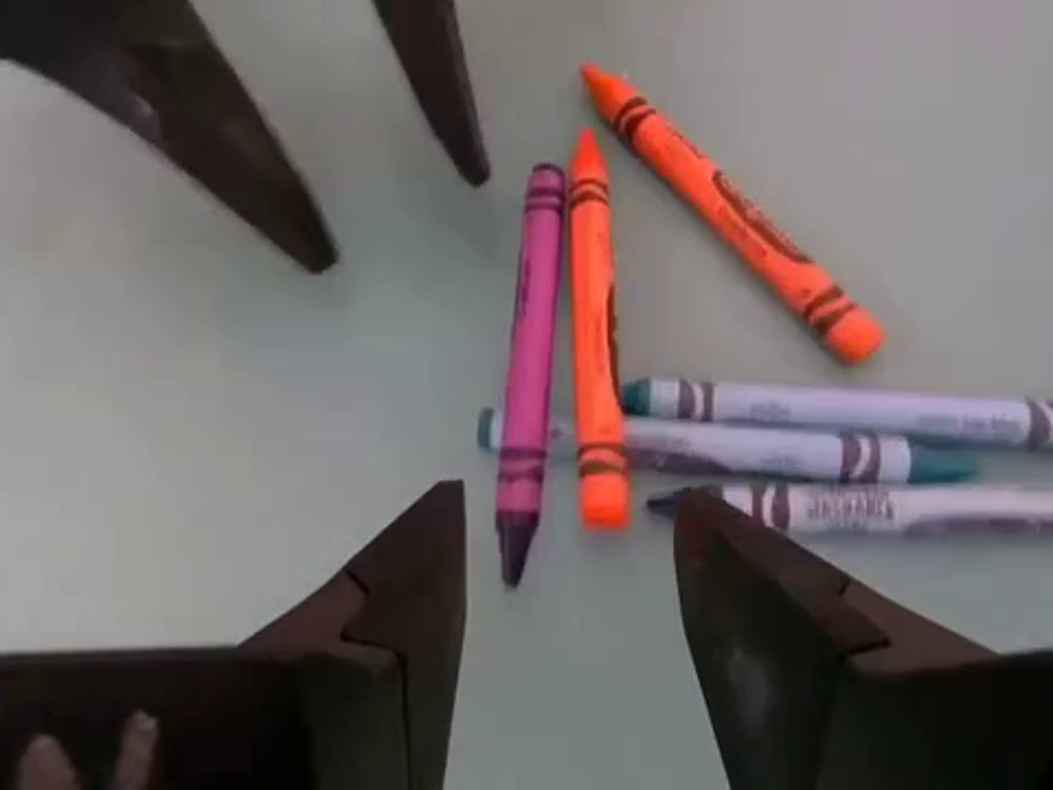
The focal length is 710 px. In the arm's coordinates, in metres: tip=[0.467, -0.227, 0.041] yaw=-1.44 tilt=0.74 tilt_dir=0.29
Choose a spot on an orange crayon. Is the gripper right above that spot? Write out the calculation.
Orange crayon: at (841, 321)
Where the gripper would land: (573, 550)
Gap right in the picture ≈ 0.052 m
Gap up in the picture ≈ 0.040 m
Picture right, in the arm's axes = (cos(yaw), sin(yaw)) = (cos(-1.44), sin(-1.44)) = (0.130, -0.991)
Picture up, in the arm's axes = (-sin(yaw), cos(yaw)) = (0.991, 0.130)
Move = gap right · picture right + gap up · picture up = 0.052 · (0.130, -0.991) + 0.040 · (0.991, 0.130) = (0.046, -0.046) m
New position = tip + move = (0.467, -0.227) + (0.046, -0.046) = (0.513, -0.273) m
Length of the move = √(0.046² + (-0.046)²) = 0.065 m
Lined up (within 0.02 m)? 0.065 ≥ 0.02, so no
